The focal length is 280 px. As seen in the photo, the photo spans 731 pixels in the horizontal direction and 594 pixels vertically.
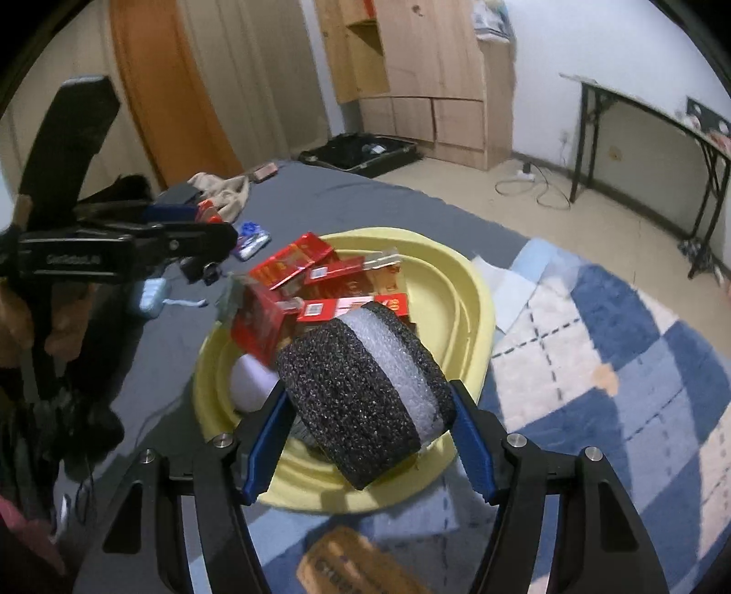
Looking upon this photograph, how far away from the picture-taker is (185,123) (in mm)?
1180

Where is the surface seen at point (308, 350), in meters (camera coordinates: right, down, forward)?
(-0.023, 0.015, 0.106)

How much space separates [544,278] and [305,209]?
1.333 feet

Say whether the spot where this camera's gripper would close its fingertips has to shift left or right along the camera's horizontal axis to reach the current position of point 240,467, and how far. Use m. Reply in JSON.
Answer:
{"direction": "left", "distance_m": 0.038}

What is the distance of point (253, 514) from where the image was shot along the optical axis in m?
0.19

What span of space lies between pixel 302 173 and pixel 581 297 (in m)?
0.62

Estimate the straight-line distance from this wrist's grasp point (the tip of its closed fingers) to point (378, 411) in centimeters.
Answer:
3.5

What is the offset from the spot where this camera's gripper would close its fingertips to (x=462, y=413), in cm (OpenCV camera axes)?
(3.3, 0.0, -3.5)

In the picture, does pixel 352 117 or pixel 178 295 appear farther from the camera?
pixel 352 117

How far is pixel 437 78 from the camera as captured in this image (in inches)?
49.31

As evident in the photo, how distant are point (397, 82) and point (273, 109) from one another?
87.1 cm

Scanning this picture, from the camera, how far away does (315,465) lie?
18.1 centimetres

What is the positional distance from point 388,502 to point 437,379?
103mm

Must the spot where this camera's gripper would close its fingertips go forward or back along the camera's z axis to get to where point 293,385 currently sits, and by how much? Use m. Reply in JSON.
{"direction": "back", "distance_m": 0.031}

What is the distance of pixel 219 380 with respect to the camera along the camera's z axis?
262 mm

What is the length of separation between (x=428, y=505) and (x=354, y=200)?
1.475 ft

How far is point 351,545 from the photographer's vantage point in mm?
163

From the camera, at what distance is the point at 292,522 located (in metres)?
0.18

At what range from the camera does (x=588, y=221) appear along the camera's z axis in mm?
1081

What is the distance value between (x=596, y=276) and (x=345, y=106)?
93.47 inches

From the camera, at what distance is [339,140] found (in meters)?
1.88

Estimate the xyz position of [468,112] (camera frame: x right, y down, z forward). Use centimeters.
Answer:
(59.3, -119.7, 131.5)

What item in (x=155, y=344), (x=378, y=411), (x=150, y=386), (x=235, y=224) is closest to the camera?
(x=378, y=411)

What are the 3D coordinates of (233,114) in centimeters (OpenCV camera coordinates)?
(-88.5, -128.7, 135.2)

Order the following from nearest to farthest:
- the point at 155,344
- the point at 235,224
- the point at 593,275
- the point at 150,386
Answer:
the point at 593,275, the point at 150,386, the point at 155,344, the point at 235,224

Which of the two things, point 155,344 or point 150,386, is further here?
point 155,344

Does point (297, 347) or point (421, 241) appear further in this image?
point (421, 241)
